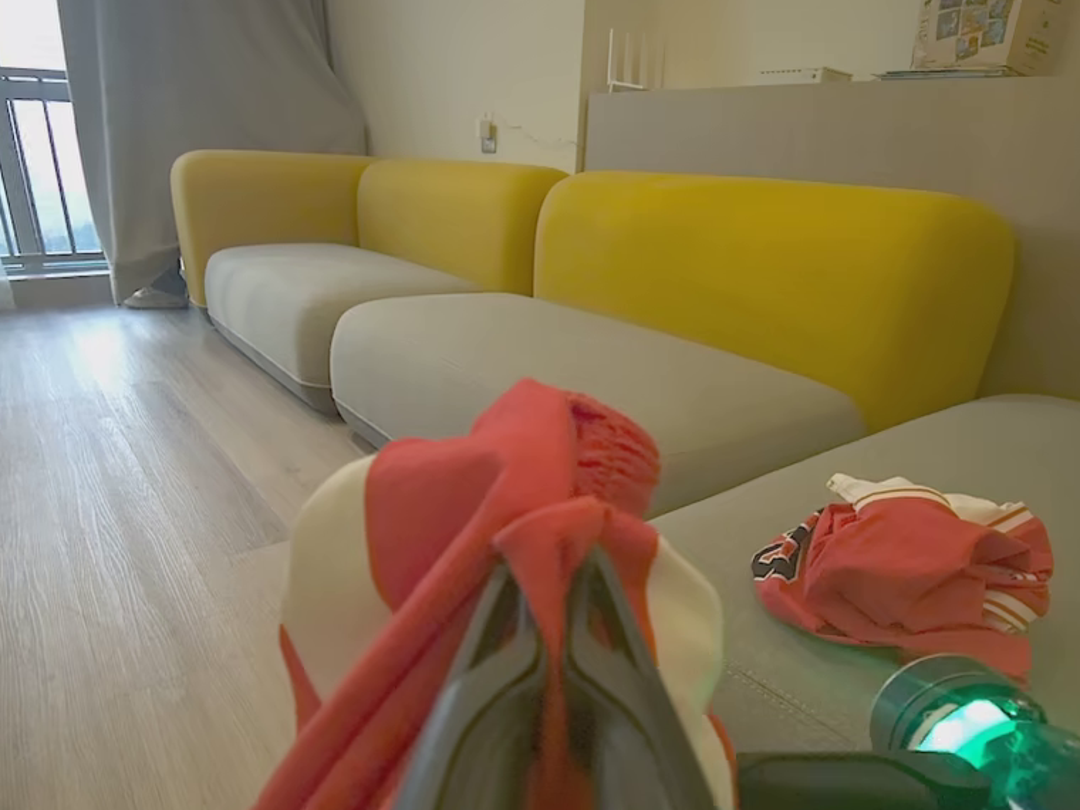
**What's the cloth @ x=908, y=571's width in cm? Just the number.**
11.6

**Estimate the camera's range to the cloth @ x=908, y=571. Measure in cm. Just the number.**
46.5

